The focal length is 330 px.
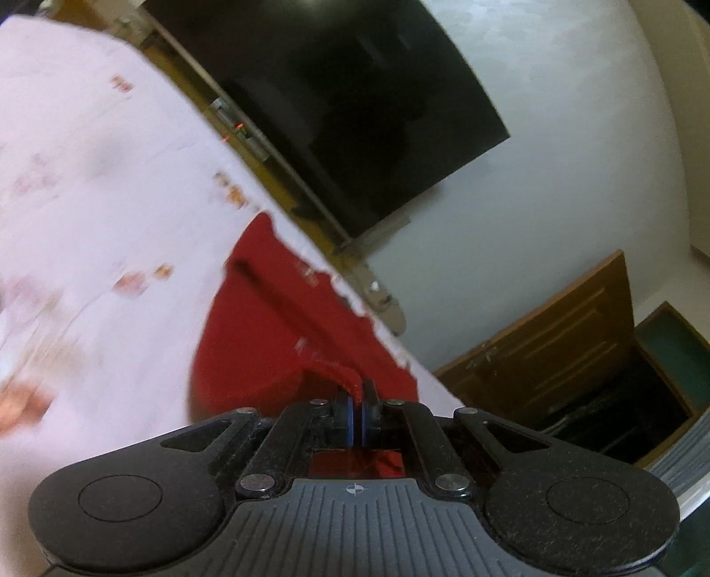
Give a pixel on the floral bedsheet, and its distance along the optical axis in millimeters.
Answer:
(111, 187), 206 millimeters

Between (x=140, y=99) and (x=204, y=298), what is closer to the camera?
(x=204, y=298)

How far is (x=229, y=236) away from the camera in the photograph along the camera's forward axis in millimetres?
359

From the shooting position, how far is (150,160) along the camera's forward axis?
27.5 centimetres

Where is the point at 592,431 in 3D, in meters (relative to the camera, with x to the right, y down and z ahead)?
(2.444, 1.267, 2.717)

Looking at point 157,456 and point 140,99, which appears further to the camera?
point 140,99

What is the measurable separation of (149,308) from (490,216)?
1.502 meters

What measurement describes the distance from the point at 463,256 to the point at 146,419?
1.540m

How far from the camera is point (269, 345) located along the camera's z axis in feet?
1.002

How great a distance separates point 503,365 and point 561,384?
573 millimetres

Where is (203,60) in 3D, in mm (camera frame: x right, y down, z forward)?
(-489, -787, 742)

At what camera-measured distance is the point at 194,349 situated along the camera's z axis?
222 mm

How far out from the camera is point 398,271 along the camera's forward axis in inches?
60.80

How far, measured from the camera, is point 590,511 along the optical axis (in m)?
0.044

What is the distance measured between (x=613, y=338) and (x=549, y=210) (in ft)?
3.471

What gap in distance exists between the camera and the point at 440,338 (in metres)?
1.781

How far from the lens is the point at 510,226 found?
145.6 centimetres

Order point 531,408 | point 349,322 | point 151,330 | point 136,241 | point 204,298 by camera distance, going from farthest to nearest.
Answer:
1. point 531,408
2. point 349,322
3. point 204,298
4. point 136,241
5. point 151,330
